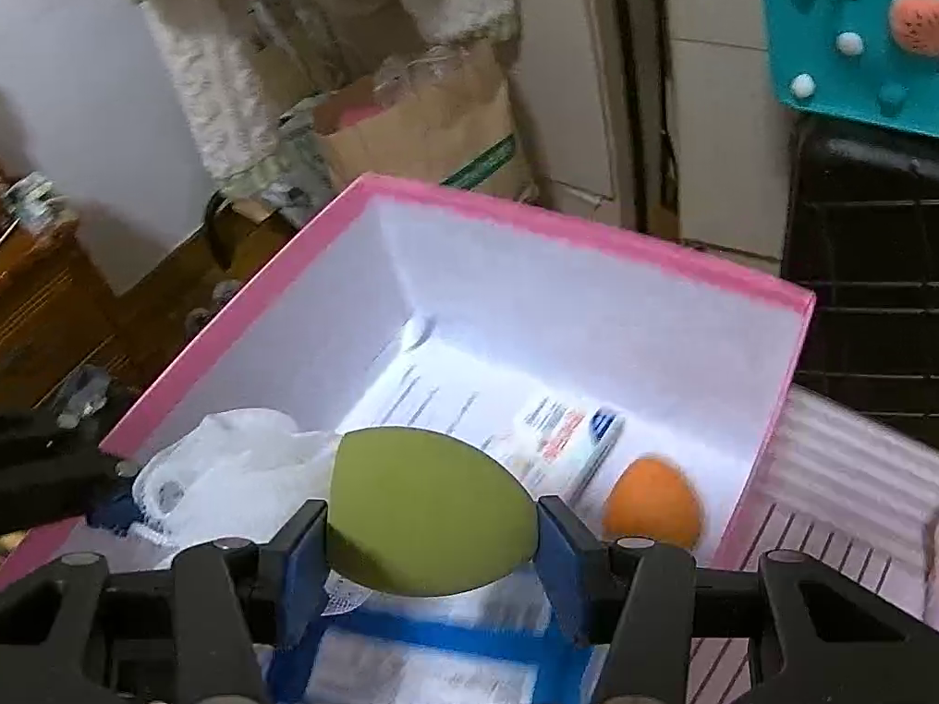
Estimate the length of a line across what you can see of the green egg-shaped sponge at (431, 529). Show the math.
Actual size: about 3.6 cm
Endpoints: (429, 595), (436, 433)
Size in pixels = sqrt((436 - 429)^2 + (595 - 433)^2) = 162 px
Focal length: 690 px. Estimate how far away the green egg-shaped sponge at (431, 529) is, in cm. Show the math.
Depth = focal length * actual size / size in pixels = 690 * 3.6 / 162 = 15.3 cm
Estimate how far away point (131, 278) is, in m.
1.422
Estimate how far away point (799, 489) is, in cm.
26.6
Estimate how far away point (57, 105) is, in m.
1.135
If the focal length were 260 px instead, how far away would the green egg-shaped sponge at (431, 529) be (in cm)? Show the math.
Depth = focal length * actual size / size in pixels = 260 * 3.6 / 162 = 5.8 cm
